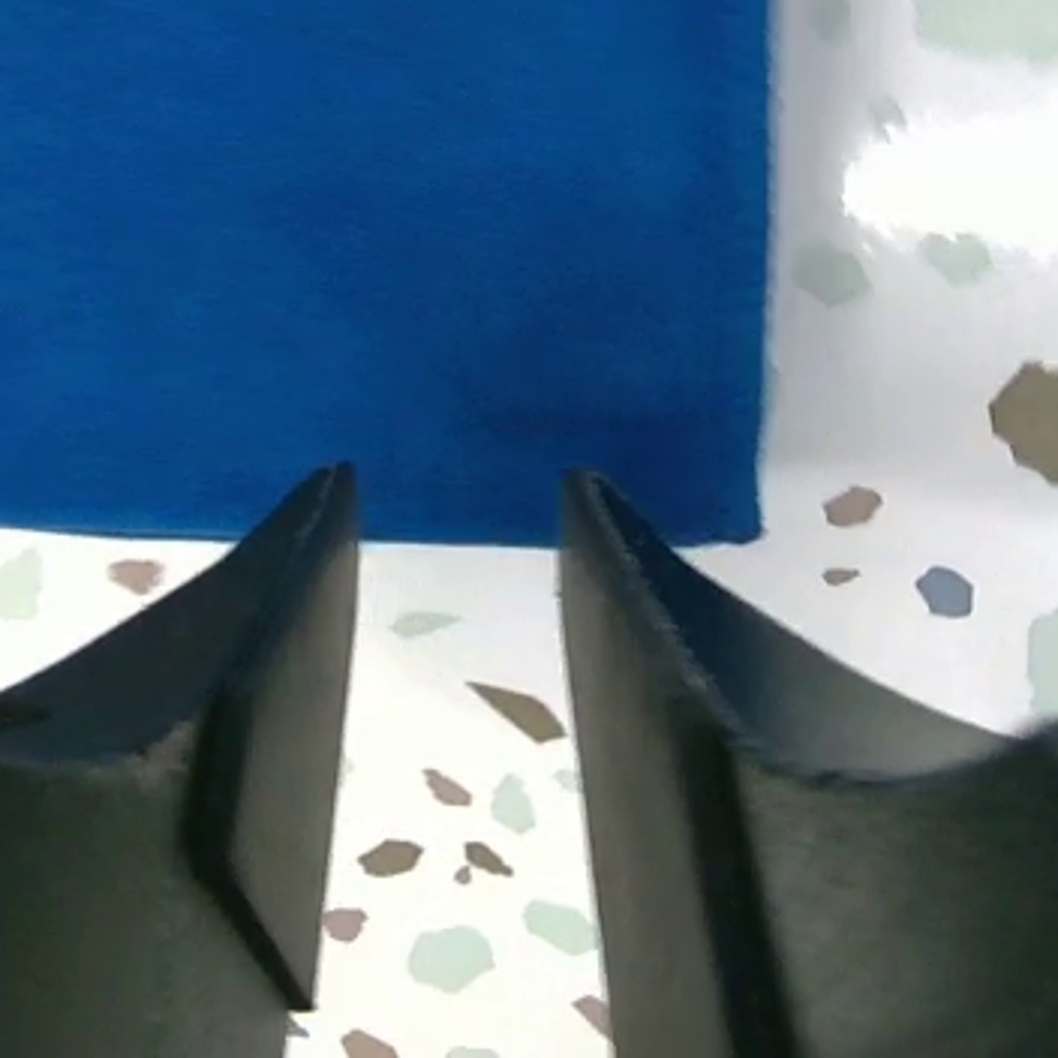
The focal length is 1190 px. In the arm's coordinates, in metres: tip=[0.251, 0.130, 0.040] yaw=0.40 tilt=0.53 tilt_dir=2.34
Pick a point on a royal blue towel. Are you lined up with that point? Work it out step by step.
Royal blue towel: pixel (103, 73)
Spot straight below the gripper: (498, 403)
Error right in the picture ≈ -0.055 m
Error up in the picture ≈ 0.048 m
Picture right, in the arm's axes = (cos(yaw), sin(yaw)) = (cos(0.40), sin(0.40)) = (0.921, 0.389)
Picture up, in the arm's axes = (-sin(yaw), cos(yaw)) = (-0.389, 0.921)
Move = error right × picture right + error up × picture up = -0.055 × (0.921, 0.389) + 0.048 × (-0.389, 0.921) = (-0.069, 0.023) m
New position = tip + move = (0.251, 0.130) + (-0.069, 0.023) = (0.182, 0.153) m
Length of the move = √((-0.069)² + 0.023²) = 0.073 m
Lined up (within 0.02 m)? 0.073 ≥ 0.02, so no
